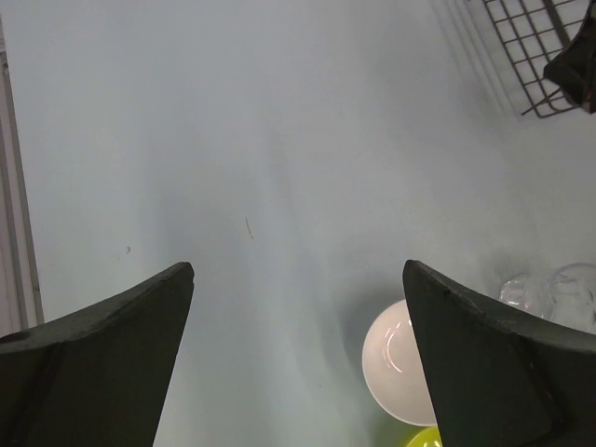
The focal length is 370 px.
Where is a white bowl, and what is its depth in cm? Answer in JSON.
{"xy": [396, 368], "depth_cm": 40.0}
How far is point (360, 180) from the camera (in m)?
0.433
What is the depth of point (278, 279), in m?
0.412
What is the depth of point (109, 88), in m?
0.446
